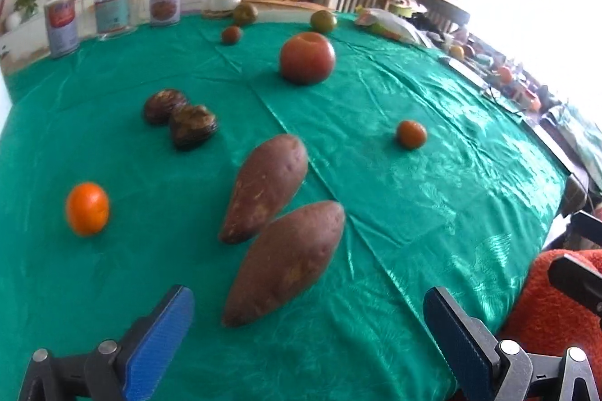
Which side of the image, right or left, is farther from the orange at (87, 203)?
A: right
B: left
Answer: A
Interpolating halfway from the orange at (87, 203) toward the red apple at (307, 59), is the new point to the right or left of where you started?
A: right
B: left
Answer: A
